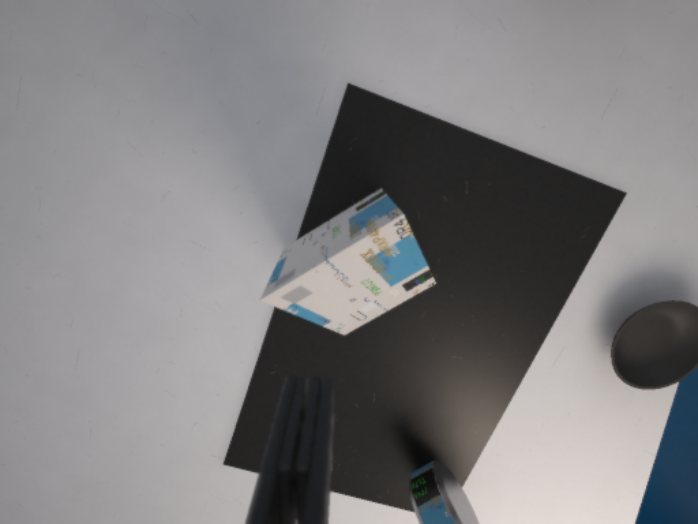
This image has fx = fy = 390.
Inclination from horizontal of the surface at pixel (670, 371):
49 degrees
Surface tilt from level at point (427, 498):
71 degrees
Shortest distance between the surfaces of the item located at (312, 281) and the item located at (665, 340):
17.0cm
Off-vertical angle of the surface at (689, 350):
44 degrees
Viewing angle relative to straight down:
18 degrees
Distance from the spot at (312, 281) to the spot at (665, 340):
36.0cm
